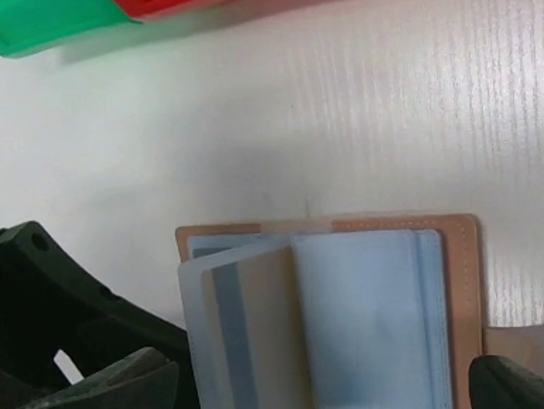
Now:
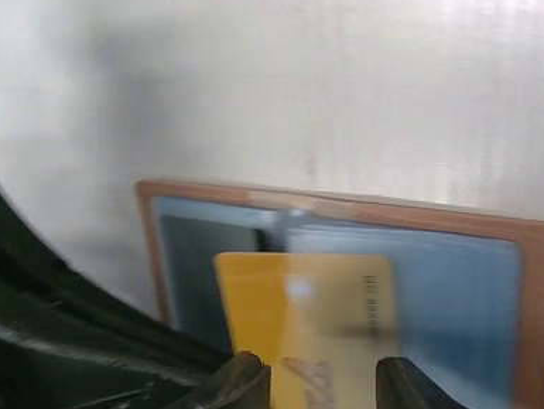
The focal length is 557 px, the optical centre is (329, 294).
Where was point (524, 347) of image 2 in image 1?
[456, 310]
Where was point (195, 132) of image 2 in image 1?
[221, 185]
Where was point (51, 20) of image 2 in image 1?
[120, 117]
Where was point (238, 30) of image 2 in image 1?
[251, 110]
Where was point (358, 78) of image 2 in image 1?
[331, 133]
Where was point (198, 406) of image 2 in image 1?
on the gripper
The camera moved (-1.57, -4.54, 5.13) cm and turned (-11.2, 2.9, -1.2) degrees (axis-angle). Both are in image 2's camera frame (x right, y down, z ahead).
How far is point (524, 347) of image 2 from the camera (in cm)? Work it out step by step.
Same point in image 1: (456, 310)
Lens distortion: small
Corrected for the turn = (456, 310) rotated by (11.2, -2.9, 1.2) degrees = (429, 203)
Disparity in y = 203 - 347 = -144 px
Pixels from centre = 203 - 294 = -91 px
Depth = (focal length × move down - pixels from centre × move ahead) / disparity = (557 × (-4.54) - (-91) × 5.13) / (-144) = (-2528.78 - (-466.83)) / (-144) = -2061.95 / (-144) = 14.3 cm
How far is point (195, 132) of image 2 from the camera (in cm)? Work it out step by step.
Same point in image 1: (221, 185)
Lens distortion: small
Corrected for the turn = (221, 185) rotated by (11.2, -2.9, 1.2) degrees = (187, 61)
Disparity in y = 61 - 132 = -71 px
Pixels from centre = 61 - 294 = -233 px
Depth = (focal length × move down - pixels from centre × move ahead) / disparity = (557 × (-4.54) - (-233) × 5.13) / (-71) = (-2528.78 - (-1195.29)) / (-71) = -1333.49 / (-71) = 18.8 cm
